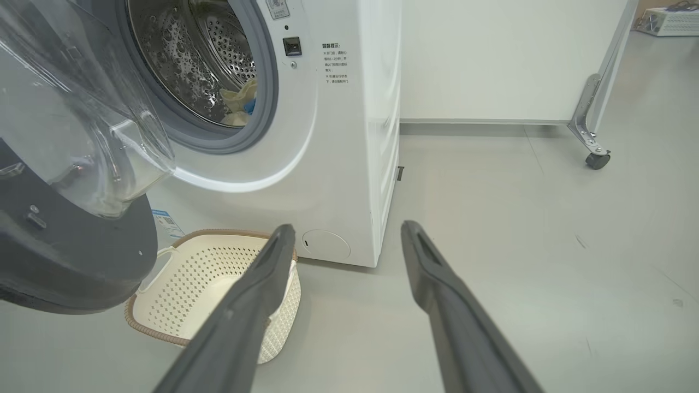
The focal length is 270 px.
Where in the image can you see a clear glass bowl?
(66, 108)

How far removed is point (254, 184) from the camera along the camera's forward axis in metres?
0.531

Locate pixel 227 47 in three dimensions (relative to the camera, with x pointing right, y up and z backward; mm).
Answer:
(-298, 378, -662)

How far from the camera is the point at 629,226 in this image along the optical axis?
64.5 cm

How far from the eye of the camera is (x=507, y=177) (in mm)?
840

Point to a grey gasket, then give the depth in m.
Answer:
[267,98], 0.401 m

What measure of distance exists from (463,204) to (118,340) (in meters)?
0.898

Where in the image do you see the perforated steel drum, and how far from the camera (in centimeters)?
(186, 55), 62.3 centimeters

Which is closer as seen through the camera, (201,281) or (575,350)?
(575,350)

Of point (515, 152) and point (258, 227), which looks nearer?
point (258, 227)

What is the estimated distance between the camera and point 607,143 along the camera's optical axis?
0.915 m

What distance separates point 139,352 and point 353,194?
1.824ft

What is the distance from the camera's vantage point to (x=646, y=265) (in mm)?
560

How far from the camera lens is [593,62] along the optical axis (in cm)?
79.8

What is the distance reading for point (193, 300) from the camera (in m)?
0.606

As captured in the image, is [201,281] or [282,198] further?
[201,281]

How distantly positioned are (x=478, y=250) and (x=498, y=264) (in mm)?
51

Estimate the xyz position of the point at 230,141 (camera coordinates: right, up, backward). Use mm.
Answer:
(-210, 103, -481)

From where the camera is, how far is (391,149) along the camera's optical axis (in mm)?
658

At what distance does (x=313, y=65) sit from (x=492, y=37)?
0.747 meters
